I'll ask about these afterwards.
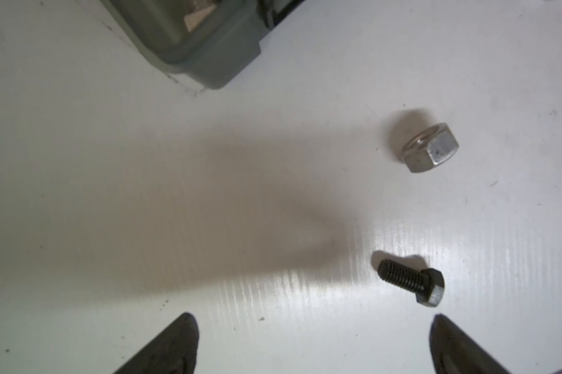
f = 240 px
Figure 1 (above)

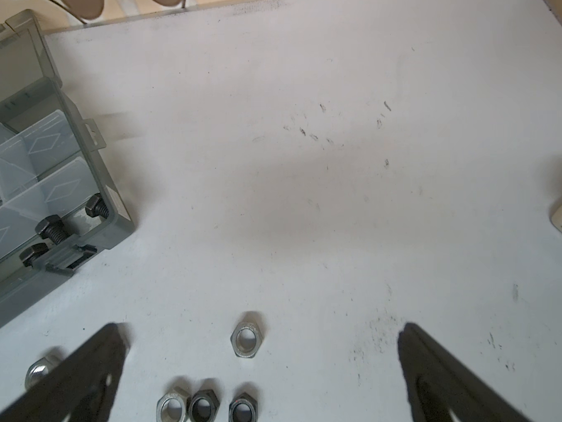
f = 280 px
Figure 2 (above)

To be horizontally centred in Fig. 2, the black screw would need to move right.
